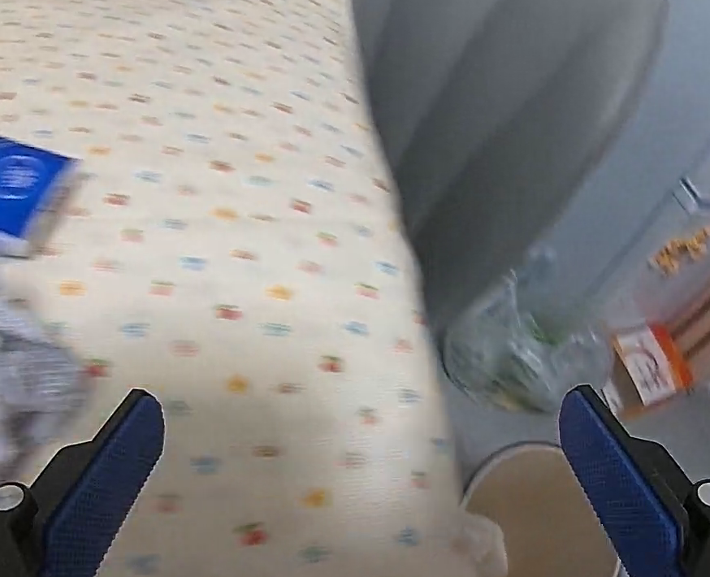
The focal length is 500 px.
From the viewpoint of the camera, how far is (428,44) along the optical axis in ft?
1.93

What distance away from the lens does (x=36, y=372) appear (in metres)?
0.13

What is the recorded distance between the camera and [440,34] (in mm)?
575

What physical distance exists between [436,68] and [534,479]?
561 mm

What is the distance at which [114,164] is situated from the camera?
22.6 centimetres

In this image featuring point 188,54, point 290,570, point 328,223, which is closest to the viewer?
point 290,570

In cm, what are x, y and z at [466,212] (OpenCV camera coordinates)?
(12.9, -8.7, 56.4)

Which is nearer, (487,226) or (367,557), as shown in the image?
(367,557)

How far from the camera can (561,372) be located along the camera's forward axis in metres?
0.94

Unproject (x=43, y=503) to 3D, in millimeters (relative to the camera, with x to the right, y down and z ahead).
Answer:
(-51, 37, 66)

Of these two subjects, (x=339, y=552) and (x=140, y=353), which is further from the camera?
(x=140, y=353)

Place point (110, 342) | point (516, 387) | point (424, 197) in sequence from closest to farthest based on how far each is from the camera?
point (110, 342)
point (424, 197)
point (516, 387)

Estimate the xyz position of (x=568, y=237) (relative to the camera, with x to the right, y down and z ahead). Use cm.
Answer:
(51.1, -11.6, 111.9)

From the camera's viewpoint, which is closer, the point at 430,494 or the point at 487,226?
the point at 430,494

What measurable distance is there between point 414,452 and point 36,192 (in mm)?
188

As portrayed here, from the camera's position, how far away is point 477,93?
55.7cm

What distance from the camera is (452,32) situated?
0.57 metres

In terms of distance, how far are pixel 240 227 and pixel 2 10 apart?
0.32 metres

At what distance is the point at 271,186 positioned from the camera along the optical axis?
0.25m

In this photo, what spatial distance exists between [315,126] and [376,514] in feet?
0.72

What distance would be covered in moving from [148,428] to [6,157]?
0.16 metres

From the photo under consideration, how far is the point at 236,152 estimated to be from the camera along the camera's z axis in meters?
0.26

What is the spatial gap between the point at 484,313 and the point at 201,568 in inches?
35.94
